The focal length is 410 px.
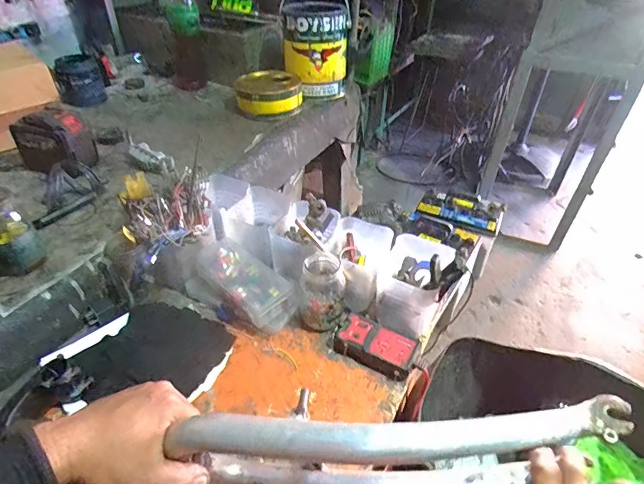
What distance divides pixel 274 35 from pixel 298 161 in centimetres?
40.8

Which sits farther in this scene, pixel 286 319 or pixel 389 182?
pixel 389 182

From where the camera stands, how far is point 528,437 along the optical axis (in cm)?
31.7

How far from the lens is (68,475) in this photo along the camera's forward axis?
35.3 cm

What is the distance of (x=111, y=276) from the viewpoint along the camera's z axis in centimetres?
61.5

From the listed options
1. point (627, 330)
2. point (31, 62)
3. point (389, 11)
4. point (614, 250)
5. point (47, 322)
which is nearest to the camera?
point (47, 322)

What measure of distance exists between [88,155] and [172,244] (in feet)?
1.151

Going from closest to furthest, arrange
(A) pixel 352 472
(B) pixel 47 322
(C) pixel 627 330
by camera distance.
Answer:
(A) pixel 352 472 < (B) pixel 47 322 < (C) pixel 627 330

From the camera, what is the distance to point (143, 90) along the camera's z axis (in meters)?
1.129

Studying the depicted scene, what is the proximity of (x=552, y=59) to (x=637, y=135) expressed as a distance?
2.667ft

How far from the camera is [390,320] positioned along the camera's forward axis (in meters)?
0.589

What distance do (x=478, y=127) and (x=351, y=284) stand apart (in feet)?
4.245

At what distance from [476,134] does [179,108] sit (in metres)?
1.186

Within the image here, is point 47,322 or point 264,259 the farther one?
point 264,259

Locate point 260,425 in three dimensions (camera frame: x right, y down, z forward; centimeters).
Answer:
(-5.2, 15.5, 35.1)

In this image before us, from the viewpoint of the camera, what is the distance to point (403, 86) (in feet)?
7.643

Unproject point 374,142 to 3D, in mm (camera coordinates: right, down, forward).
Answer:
(253, -478, 1994)

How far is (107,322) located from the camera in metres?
0.592

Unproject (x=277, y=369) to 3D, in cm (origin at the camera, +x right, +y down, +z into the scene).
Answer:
(-5.8, 16.7, 54.6)

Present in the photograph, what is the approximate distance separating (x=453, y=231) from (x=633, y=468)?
2.301 ft

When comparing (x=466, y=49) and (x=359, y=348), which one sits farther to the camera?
(x=466, y=49)

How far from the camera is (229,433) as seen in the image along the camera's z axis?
35.5 cm

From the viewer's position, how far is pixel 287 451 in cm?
34.3
